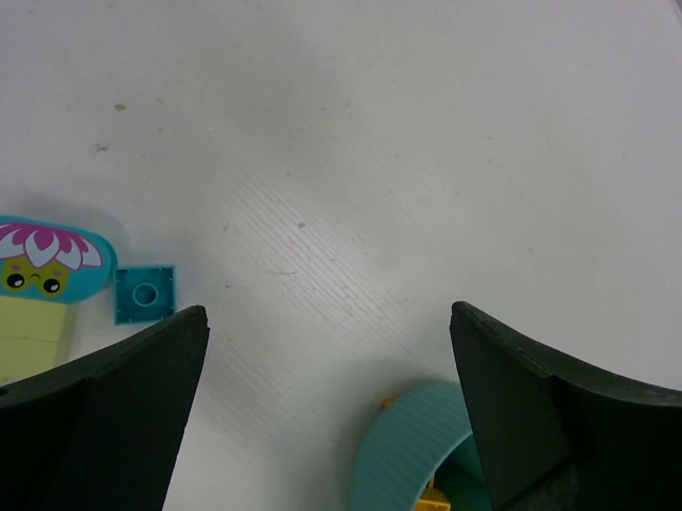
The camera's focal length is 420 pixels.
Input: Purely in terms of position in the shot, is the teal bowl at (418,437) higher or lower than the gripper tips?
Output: The teal bowl at (418,437) is lower in the shot.
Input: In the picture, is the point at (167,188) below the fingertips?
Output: No.
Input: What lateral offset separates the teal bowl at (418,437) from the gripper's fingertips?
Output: 0.048 m to the right or so.
